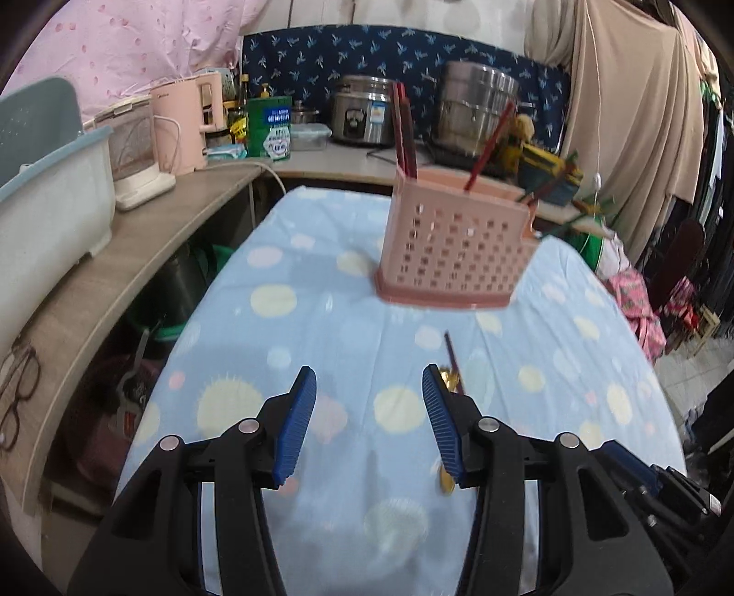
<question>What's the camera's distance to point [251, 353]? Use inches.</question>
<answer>Close to 9.8 in.</answer>
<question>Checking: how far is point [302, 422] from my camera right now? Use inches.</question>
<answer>3.7 in, roughly.</answer>
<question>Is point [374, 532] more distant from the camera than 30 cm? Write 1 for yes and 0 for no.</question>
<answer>0</answer>
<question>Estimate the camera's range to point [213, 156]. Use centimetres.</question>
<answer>The camera is 61.3 cm from point [213, 156].</answer>
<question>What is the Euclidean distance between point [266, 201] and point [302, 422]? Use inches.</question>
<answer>32.0 in</answer>
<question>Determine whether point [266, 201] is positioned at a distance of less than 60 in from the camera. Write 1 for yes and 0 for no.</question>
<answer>1</answer>
